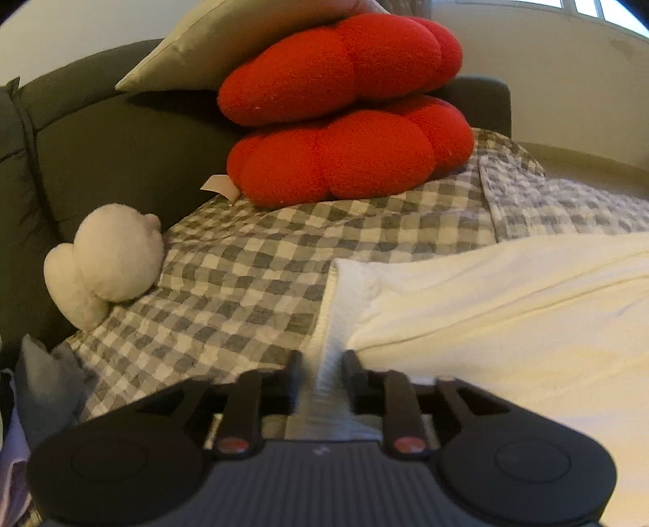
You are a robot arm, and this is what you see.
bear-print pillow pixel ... Bear-print pillow not found.
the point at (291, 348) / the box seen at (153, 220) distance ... Not in view.
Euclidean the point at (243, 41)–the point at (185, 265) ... 293 mm.
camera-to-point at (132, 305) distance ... 281 mm.
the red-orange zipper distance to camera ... Red-orange zipper not found.
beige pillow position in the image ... (227, 45)
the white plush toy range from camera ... 244 mm.
